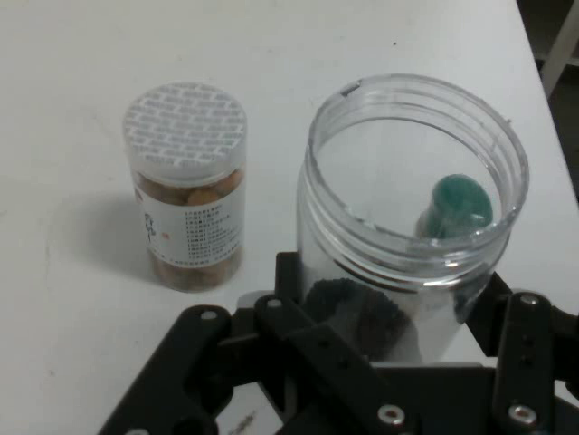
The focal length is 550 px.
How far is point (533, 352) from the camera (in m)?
0.116
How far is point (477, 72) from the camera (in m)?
0.538
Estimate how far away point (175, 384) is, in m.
0.110
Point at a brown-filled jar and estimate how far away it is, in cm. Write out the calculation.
Location: (185, 129)
Edge pixels: (135, 187), (243, 187)
Apparent size = 243 − 135 = 108 px
Real size ≈ 5.9 cm
Distance from the camera = focal length × real size / apparent size = 550 × 5.9 / 108 = 30.0 cm
